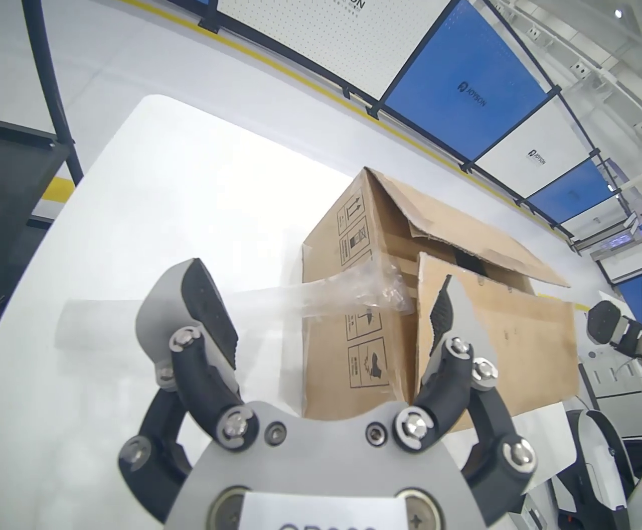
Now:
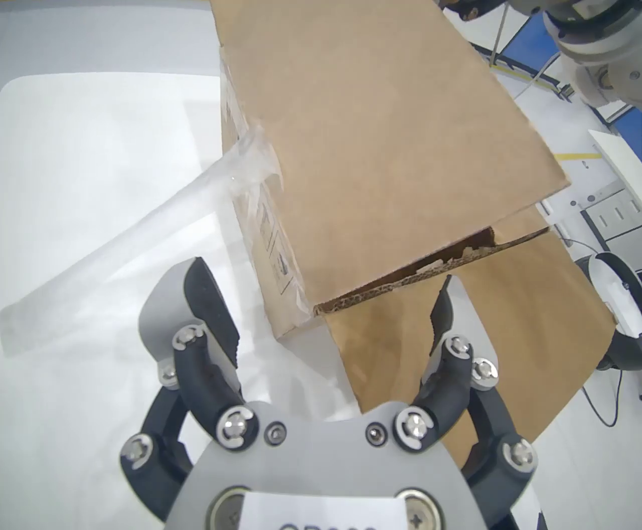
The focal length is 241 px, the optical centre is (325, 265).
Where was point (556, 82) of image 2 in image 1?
[571, 235]
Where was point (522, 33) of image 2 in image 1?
[549, 188]
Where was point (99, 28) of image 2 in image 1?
[212, 73]
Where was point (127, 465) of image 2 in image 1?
on the gripper
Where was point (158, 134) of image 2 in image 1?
[258, 191]
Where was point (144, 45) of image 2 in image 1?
[243, 100]
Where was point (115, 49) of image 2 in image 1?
[218, 94]
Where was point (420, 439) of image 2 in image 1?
on the gripper
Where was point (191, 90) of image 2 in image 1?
[293, 165]
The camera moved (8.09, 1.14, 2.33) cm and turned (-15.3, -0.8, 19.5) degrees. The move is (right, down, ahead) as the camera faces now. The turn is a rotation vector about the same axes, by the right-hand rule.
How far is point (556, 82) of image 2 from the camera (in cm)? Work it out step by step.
Same point in image 1: (571, 235)
Lens distortion: too large to triangulate
Depth by eye ≈ 340.4 cm
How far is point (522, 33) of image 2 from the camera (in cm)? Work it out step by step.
Same point in image 1: (549, 188)
Lens distortion: too large to triangulate
Depth by eye ≈ 256.4 cm
